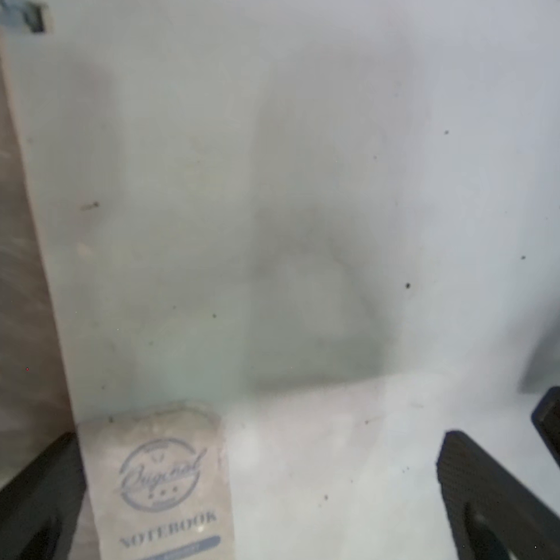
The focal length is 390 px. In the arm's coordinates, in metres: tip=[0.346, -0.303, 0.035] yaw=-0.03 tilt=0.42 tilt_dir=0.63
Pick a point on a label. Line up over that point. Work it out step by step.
Label: at (153, 457)
Where the gripper would land: (248, 413)
Gap right in the image: about -0.027 m
Gap up in the image: about -0.006 m
Image right, in the arm's axes = (cos(yaw), sin(yaw)) = (cos(-0.03), sin(-0.03)) = (1.000, -0.030)
Image up, in the arm's axes = (-sin(yaw), cos(yaw)) = (0.030, 1.000)
Move = gap right * image right + gap up * image up = -0.027 * (1.000, -0.030) + (-0.006) * (0.030, 1.000) = (-0.027, -0.005) m
New position = tip + move = (0.346, -0.303) + (-0.027, -0.005) = (0.319, -0.308) m
Distance to move = sqrt((-0.027)^2 + (-0.005)^2) = 0.027 m
Lined up to begin with (within 0.02 m)? 0.027 >= 0.02, so no
